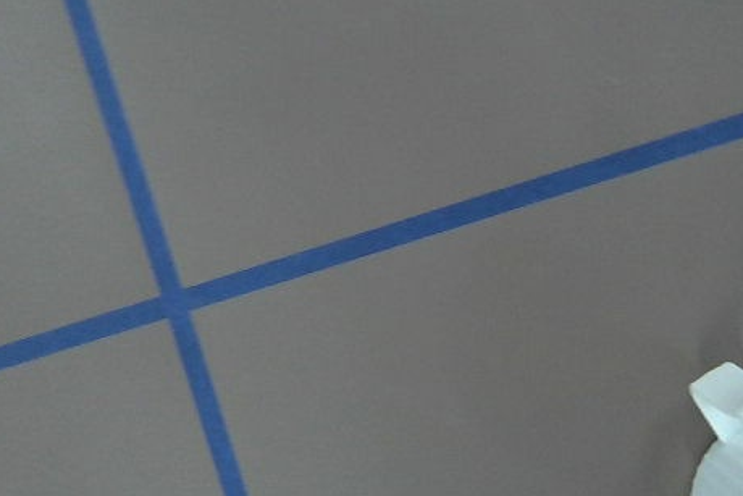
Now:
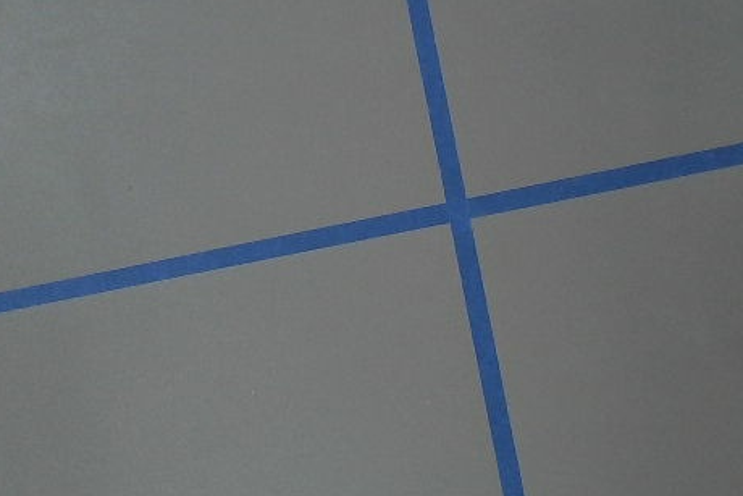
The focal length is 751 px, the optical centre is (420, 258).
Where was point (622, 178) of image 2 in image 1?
[349, 250]
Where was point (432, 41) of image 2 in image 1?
[124, 117]
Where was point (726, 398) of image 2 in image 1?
[485, 481]
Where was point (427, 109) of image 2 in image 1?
[127, 193]
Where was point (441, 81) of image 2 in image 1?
[140, 161]
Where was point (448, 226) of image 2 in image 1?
[165, 323]
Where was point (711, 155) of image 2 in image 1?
[442, 215]
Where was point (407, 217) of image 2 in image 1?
[119, 317]
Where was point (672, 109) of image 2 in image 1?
[395, 167]
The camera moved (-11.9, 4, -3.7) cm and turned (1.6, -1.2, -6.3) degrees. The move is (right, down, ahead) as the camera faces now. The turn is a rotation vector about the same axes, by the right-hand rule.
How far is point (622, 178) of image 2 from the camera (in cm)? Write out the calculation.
In image 1: (349, 250)
Lens distortion: small
Corrected for the turn = (349, 250) rotated by (-1.6, 1.2, 6.3) degrees = (365, 264)
Disparity in x = 365 − 622 = -257 px
Pixels from centre = 365 − 420 = -55 px
Depth = (focal length × move right − pixels from centre × move ahead) ÷ disparity = (751 × (-11.9) − (-55) × (-3.7)) ÷ (-257) = (-8936.9 − 203.5) ÷ (-257) = -9140.4 ÷ (-257) = 35.6 cm
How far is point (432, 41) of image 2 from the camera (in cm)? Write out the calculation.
In image 1: (124, 117)
Lens distortion: small
Corrected for the turn = (124, 117) rotated by (-1.6, 1.2, 6.3) degrees = (159, 109)
Disparity in x = 159 − 432 = -273 px
Pixels from centre = 159 − 420 = -261 px
Depth = (focal length × move right − pixels from centre × move ahead) ÷ disparity = (751 × (-11.9) − (-261) × (-3.7)) ÷ (-273) = (-8936.9 − 965.7) ÷ (-273) = -9902.6 ÷ (-273) = 36.3 cm
